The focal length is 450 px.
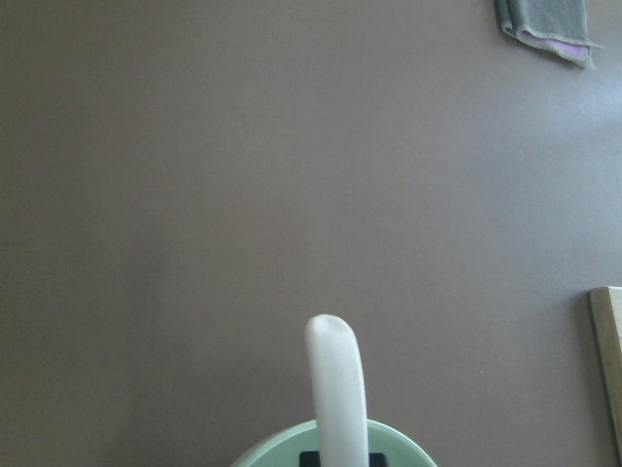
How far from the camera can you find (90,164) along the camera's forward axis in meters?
0.235

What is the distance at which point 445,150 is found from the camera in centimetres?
34.5

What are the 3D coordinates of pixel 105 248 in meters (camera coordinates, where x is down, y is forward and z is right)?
(0.006, 0.227, -0.104)

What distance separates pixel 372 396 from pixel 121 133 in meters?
0.205

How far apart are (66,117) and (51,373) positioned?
129 millimetres

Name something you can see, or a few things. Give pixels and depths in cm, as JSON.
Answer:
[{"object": "spoon handle", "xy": [336, 389], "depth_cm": 15.1}]

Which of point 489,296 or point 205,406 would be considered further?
point 489,296

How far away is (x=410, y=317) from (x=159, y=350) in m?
0.154

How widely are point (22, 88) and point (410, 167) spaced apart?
241 millimetres

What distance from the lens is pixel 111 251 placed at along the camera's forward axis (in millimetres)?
228

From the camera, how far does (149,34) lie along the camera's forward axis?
10.58 inches

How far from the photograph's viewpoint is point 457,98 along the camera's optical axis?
1.201ft

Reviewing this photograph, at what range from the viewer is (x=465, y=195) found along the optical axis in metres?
0.341

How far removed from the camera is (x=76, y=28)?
0.251 metres

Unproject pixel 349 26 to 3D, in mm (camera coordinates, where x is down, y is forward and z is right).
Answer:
(-156, 337, 28)

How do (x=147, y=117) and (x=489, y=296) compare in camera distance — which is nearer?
(x=147, y=117)

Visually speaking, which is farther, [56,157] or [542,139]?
[542,139]

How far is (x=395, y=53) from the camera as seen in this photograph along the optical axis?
1.149ft
